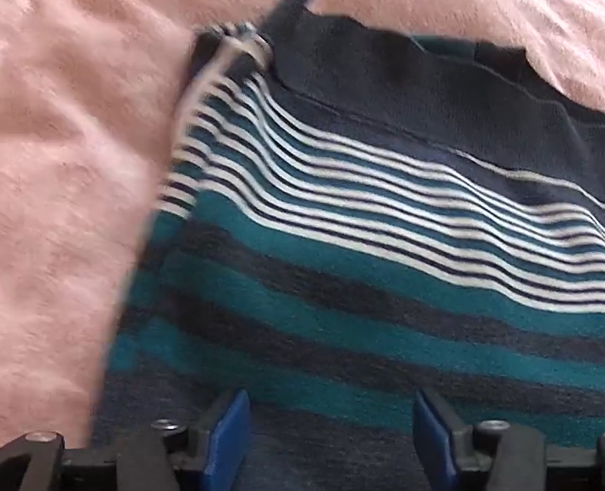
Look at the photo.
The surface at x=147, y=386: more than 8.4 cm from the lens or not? yes
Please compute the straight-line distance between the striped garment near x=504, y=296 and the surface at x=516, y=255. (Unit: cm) ~2.1 cm
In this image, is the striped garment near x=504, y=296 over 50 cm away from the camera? no
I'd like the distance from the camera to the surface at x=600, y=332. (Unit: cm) ~21.2 cm
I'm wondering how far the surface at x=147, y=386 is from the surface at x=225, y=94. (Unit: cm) ~11.9 cm
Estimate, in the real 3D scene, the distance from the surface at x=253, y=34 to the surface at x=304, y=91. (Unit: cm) ~3.9 cm
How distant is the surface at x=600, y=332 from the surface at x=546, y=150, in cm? ~9.9 cm
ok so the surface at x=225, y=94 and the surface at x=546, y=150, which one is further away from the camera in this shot the surface at x=546, y=150
